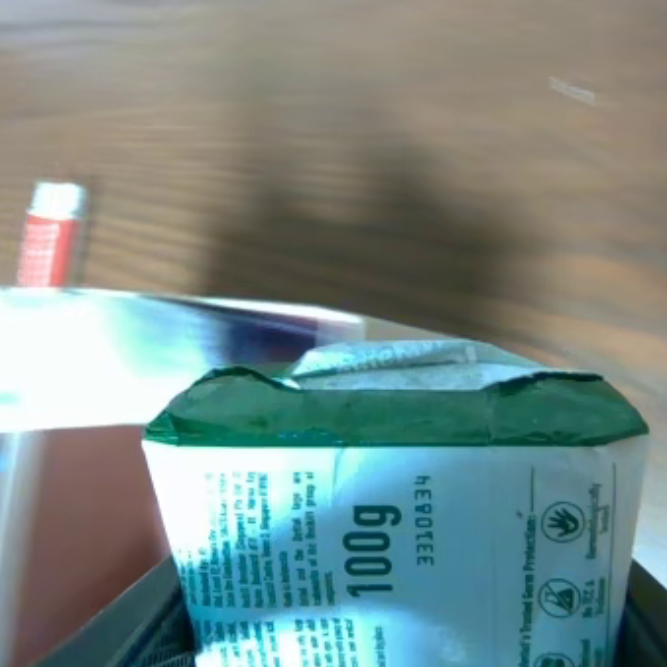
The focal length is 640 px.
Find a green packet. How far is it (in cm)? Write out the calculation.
Position in the image: (398, 479)
Edges: (166, 524), (634, 524)
Apparent span = 634 − 166 = 468 px
Actual span ≈ 5.0 cm
Depth = focal length × actual span / apparent span = 640 × 5.0 / 468 = 6.8 cm
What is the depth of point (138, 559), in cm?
36.2
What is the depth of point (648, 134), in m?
0.237
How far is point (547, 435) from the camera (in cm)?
6.5
